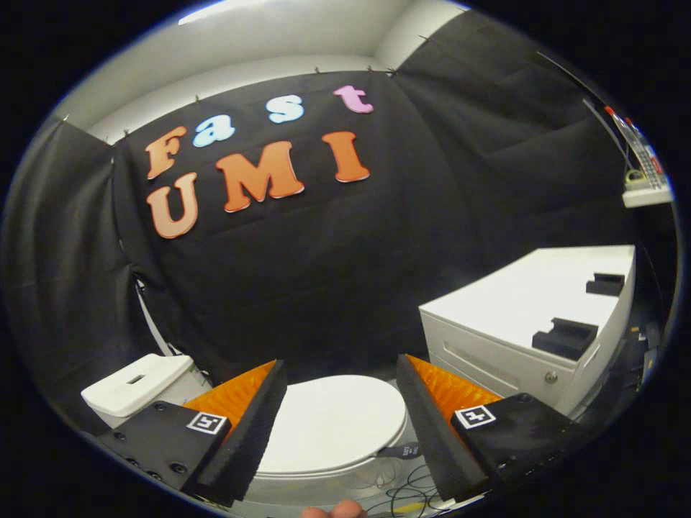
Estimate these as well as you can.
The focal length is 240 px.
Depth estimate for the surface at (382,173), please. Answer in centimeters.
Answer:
Roughly 85.9 centimeters from the viewpoint.
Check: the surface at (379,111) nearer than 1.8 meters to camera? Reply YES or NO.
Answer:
YES
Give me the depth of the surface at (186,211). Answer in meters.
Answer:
Its depth is about 0.788 meters.
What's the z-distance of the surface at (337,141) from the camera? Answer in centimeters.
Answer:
84.1 centimeters.
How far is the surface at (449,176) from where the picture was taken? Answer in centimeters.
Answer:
It's about 88.4 centimeters away.
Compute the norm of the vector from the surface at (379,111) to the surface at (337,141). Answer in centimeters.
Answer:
They're about 28.6 centimeters apart.
